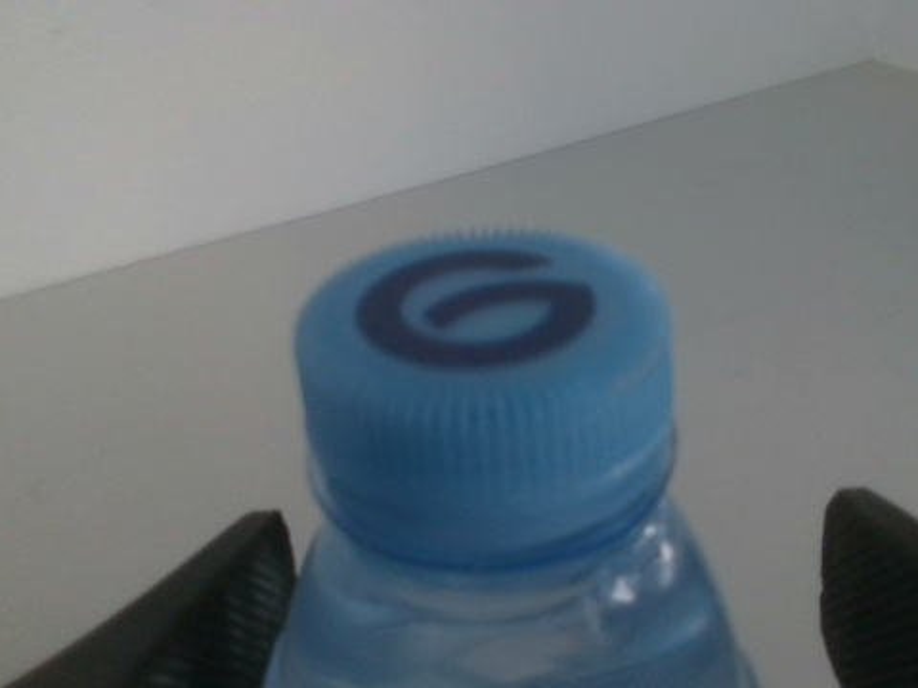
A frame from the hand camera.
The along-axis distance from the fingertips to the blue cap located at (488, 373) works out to 21 centimeters.
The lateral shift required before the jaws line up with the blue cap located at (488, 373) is 2 centimeters left.
